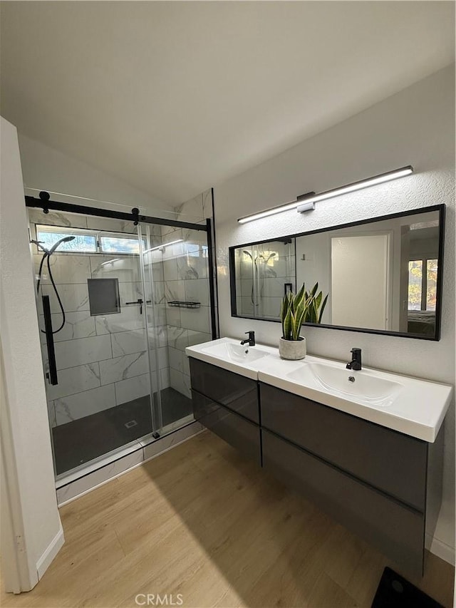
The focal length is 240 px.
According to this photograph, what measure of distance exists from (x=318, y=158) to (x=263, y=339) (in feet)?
4.52

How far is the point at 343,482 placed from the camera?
1.14 meters

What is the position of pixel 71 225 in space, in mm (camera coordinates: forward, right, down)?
(2344, -1498, -751)

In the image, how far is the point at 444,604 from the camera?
3.52 feet

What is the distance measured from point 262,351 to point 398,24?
1812 millimetres

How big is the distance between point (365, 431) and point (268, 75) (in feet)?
5.79

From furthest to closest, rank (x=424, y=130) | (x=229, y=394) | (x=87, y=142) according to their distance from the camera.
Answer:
(x=87, y=142)
(x=229, y=394)
(x=424, y=130)

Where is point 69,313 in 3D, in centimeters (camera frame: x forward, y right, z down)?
(247, -160, 10)

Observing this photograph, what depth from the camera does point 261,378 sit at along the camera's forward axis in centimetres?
146

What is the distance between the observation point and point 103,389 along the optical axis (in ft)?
8.77

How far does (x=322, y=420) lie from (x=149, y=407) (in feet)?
6.72

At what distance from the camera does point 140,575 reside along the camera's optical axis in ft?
4.04

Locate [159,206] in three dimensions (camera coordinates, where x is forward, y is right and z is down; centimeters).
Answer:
(288, -80, -115)

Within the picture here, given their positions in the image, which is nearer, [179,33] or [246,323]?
[179,33]

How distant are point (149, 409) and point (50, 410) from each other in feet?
2.92

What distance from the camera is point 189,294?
271cm

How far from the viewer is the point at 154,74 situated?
1.33 m

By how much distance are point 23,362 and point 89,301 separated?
1.47 metres

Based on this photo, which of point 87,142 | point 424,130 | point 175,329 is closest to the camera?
point 424,130

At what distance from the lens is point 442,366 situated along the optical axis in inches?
47.5

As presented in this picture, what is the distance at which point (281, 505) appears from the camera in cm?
158

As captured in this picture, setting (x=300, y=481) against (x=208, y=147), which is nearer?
(x=300, y=481)

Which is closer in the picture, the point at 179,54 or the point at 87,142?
the point at 179,54
